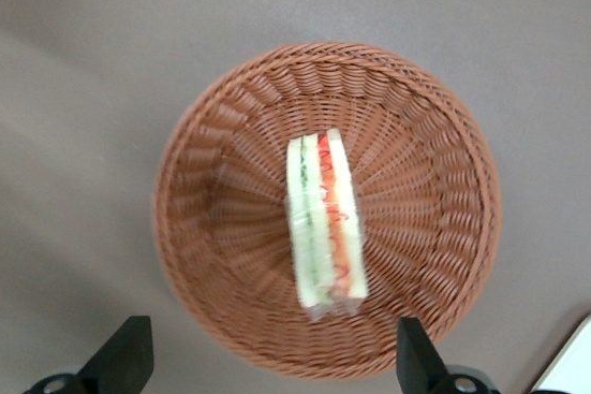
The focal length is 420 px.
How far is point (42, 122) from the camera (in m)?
0.397
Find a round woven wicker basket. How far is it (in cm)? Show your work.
Location: (426, 184)
Edges: (179, 296), (474, 121)
Apparent span = sqrt((474 - 179)^2 + (296 - 121)^2) = 343 px
Actual span: about 29.0 cm
Depth = focal length * actual span / apparent span = 420 * 29.0 / 343 = 35.5 cm
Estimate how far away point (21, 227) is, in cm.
41.4
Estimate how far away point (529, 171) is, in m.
0.395
